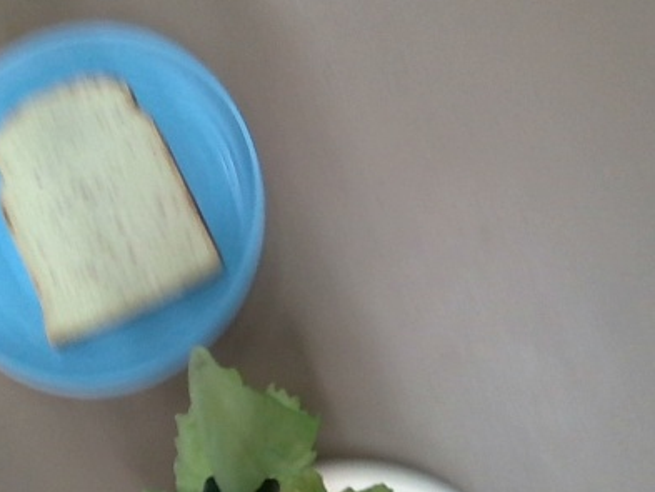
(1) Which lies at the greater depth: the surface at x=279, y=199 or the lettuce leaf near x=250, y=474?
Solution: the surface at x=279, y=199
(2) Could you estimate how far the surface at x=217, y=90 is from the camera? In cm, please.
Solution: 34.2 cm
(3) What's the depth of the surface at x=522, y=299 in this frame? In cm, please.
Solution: 34.6 cm
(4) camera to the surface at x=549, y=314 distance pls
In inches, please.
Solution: 13.5 in
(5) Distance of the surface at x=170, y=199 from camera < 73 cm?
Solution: yes
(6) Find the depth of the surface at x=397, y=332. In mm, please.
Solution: 348 mm
